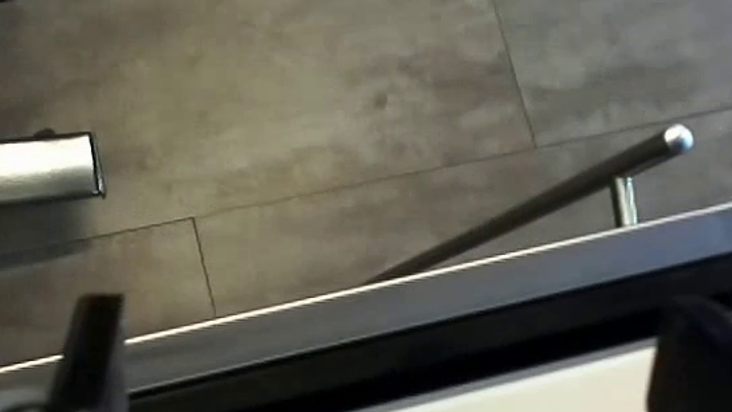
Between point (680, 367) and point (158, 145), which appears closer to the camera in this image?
point (680, 367)

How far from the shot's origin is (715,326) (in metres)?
0.153

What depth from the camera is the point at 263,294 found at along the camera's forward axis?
3.914ft

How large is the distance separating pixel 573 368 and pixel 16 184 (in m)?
0.833

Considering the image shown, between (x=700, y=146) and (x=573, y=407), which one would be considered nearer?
(x=573, y=407)

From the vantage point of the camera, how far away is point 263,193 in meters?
1.224

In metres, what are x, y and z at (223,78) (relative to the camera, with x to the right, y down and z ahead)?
(-0.183, -0.163, 1.246)

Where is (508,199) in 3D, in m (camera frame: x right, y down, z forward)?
(0.179, -0.008, 1.320)

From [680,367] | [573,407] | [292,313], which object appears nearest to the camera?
[680,367]

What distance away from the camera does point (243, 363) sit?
1.148ft

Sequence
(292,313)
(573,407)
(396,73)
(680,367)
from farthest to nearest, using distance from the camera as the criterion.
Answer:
1. (396,73)
2. (292,313)
3. (573,407)
4. (680,367)

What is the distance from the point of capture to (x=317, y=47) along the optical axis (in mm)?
1295

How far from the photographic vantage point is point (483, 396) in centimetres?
31.7

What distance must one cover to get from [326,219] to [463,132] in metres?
0.223

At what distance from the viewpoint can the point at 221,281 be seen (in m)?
1.182

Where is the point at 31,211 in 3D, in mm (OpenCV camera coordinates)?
(-399, 6, 1131)

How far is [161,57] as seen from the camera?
1229 millimetres

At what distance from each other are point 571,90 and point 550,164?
0.111 m

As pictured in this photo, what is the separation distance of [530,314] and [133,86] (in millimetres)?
912

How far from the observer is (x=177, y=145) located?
3.957ft

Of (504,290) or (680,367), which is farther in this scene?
(504,290)

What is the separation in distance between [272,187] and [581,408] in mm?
927

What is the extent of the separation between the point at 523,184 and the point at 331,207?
25.9 centimetres
